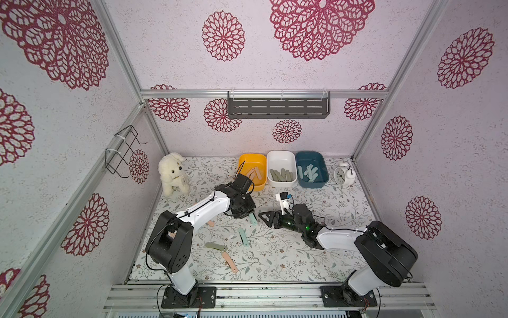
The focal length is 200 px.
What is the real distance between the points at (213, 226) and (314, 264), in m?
0.482
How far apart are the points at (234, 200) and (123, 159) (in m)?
0.500
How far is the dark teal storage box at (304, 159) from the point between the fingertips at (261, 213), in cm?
50.6
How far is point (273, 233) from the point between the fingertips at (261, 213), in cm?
14.2
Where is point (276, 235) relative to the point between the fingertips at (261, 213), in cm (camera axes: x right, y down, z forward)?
7.3, 11.6, 6.2
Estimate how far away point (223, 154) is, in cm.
126.9
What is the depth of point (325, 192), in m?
1.076
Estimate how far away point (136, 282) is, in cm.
81.1
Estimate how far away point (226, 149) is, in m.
1.235
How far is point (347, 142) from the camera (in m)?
1.199
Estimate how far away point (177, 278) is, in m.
0.555
